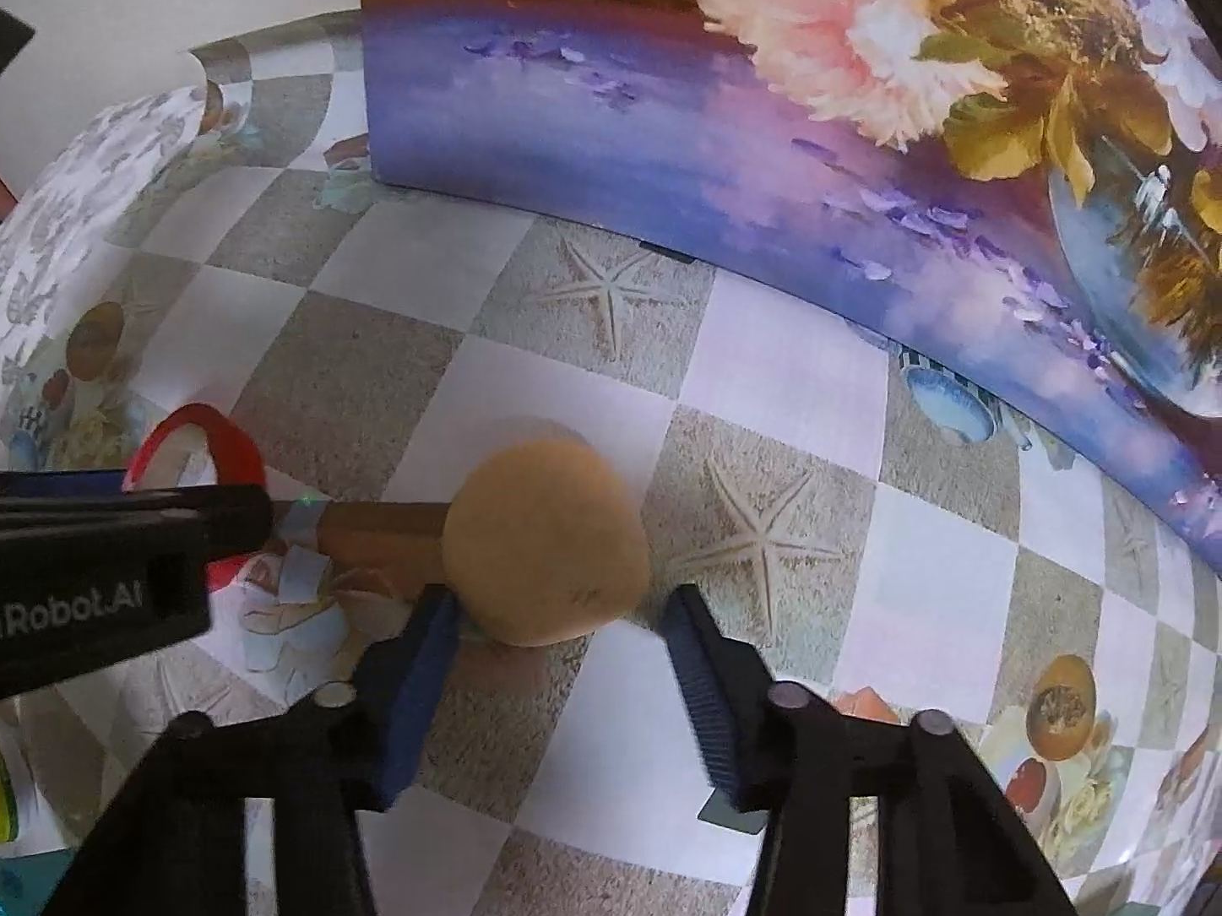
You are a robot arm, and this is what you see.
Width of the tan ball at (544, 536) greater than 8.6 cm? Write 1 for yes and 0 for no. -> 0
